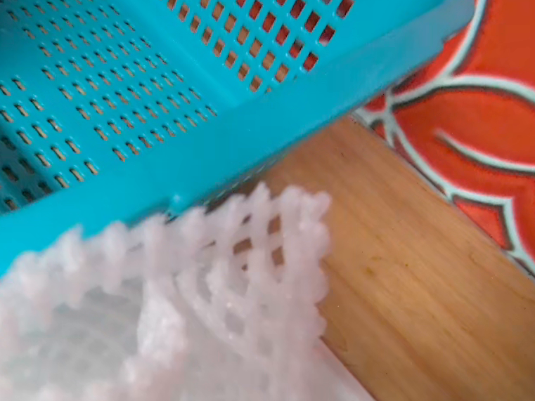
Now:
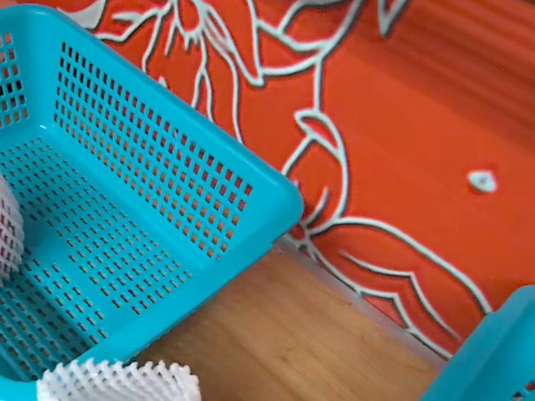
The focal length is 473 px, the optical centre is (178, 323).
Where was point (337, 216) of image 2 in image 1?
[446, 74]
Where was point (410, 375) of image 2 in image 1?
[533, 313]
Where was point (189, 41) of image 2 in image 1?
out of view
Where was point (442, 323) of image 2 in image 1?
out of view
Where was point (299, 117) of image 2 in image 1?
out of view
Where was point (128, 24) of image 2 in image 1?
out of view
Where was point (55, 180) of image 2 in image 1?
out of view
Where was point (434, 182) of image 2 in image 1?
out of view
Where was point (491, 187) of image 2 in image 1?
out of view
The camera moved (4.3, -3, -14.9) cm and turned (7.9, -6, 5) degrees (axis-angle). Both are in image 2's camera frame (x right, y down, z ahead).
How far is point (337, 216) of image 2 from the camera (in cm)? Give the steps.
Match in image 1: (446, 74)
Lens distortion: small, but non-square pixels can throw off triangulation
Depth by eye ≈ 46.0 cm
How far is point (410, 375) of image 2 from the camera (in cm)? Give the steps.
Match in image 1: (533, 313)
Lens distortion: small
With the camera's turn undone = (533, 313) rotated by (-7.9, 6, -5) degrees = (619, 344)
Parallax in x = 619 - 410 = 209 px
Pixels from centre = 619 - 178 = 441 px
Depth = (focal length · move right - pixels from centre · move ahead) / parallax = (473 · 4.3 - 441 · (-14.9)) / 209 = (2033.9 - (-6570.9)) / 209 = 8604.8 / 209 = 41.2 cm
